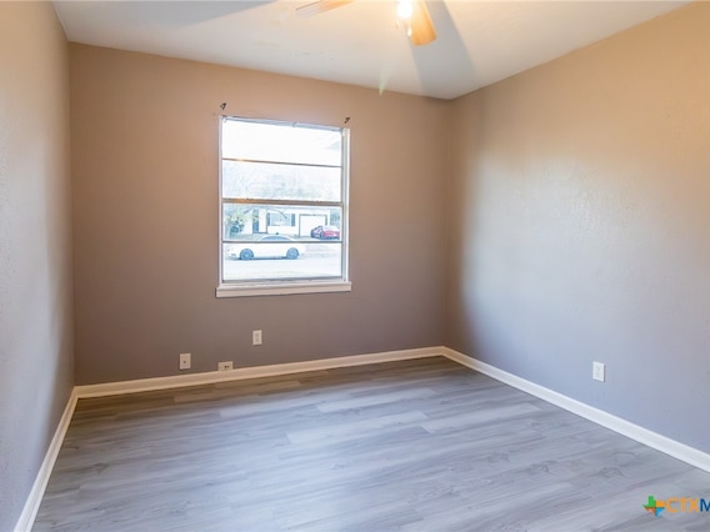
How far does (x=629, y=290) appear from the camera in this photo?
9.27 feet

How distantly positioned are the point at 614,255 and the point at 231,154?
2.88 meters

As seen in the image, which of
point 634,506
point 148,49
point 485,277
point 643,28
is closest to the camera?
point 634,506

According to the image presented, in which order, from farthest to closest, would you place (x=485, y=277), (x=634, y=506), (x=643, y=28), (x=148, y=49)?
(x=485, y=277)
(x=148, y=49)
(x=643, y=28)
(x=634, y=506)

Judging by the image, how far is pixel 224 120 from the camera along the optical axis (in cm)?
358

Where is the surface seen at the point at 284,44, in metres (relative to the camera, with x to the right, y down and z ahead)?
(-0.49, -1.53, 3.10)

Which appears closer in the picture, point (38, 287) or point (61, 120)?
point (38, 287)

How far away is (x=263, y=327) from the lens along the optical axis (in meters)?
3.77

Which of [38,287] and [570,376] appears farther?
[570,376]

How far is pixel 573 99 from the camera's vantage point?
3.15 m

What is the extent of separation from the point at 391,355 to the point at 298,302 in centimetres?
109

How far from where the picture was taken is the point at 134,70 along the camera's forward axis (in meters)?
3.26

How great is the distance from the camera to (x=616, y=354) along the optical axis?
2.91m

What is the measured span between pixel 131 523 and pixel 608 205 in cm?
315

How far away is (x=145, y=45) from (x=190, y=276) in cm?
168

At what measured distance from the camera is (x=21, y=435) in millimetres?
1813

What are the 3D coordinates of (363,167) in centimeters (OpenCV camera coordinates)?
(7, -89, 407)

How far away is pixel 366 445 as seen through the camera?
263 centimetres

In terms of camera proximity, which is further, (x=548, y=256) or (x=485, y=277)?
(x=485, y=277)

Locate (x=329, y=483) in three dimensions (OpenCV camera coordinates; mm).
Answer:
(-127, 1077, 2221)

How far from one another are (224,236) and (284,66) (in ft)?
4.68

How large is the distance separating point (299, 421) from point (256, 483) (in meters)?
0.73

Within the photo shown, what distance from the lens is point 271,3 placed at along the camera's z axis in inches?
99.8
